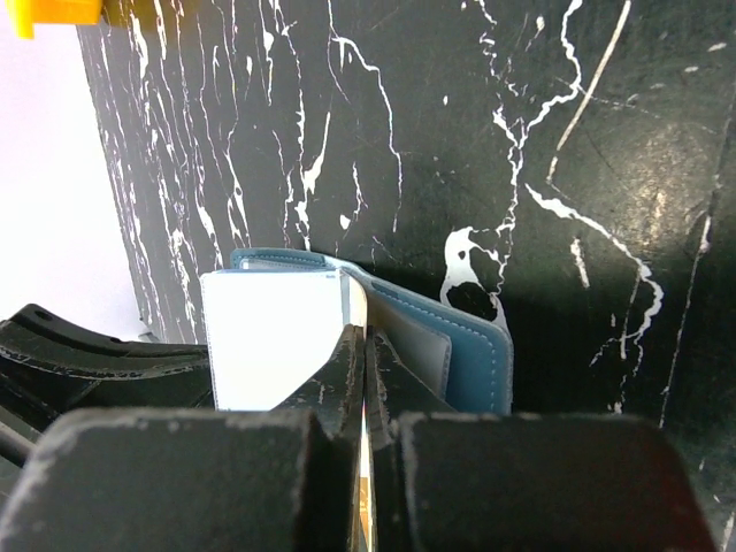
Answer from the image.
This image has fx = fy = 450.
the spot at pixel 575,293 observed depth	4.1in
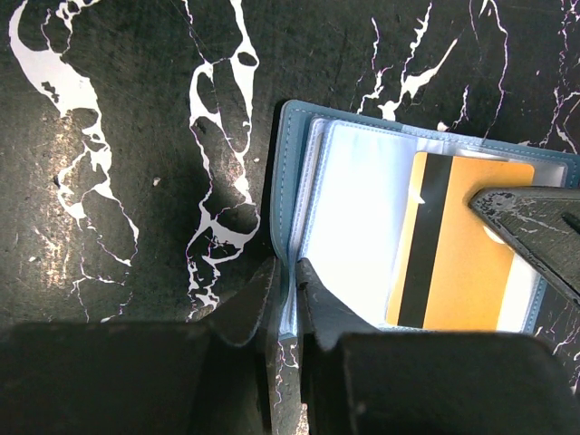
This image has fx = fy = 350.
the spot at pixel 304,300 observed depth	4.0in
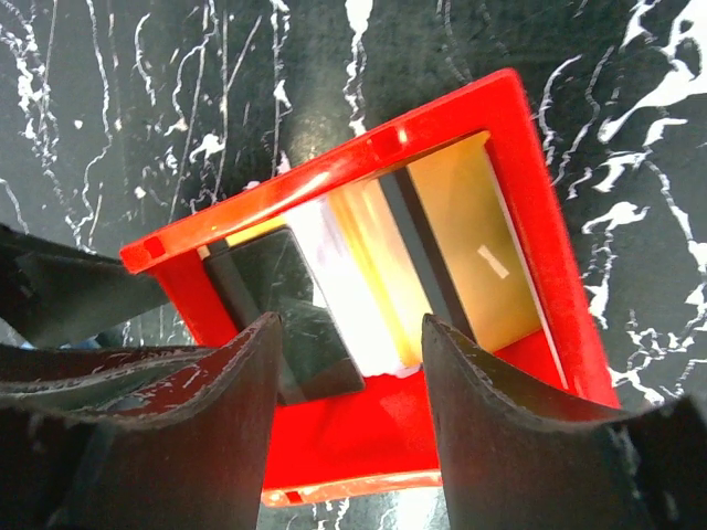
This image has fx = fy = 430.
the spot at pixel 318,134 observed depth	7.8in
